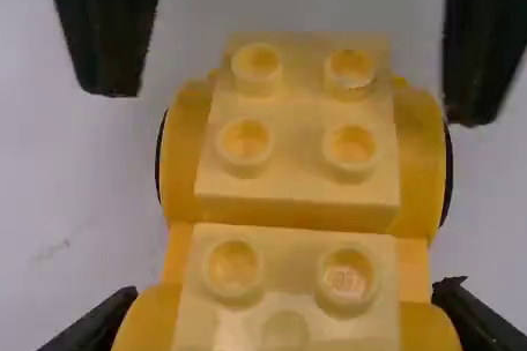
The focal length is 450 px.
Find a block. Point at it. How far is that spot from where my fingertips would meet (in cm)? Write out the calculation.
Where the fingertips would meet: pixel (287, 310), depth ~ 9.5 cm
Block: pixel (287, 327), depth ~ 6.4 cm
Ahead = object depth - fingertip depth = 6.4 - 9.5 = -3.1 cm
Right of the fingertips ~ 0.0 cm
Down from the fingertips ~ -0.9 cm
Straight-line distance = sqrt(ahead**2 + right**2 + down**2) = sqrt((-3.1)**2 + 0.0**2 + (-0.9)**2) = 3.2 cm
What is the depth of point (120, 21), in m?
0.069
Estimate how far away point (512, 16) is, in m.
0.061
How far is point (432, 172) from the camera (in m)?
0.086
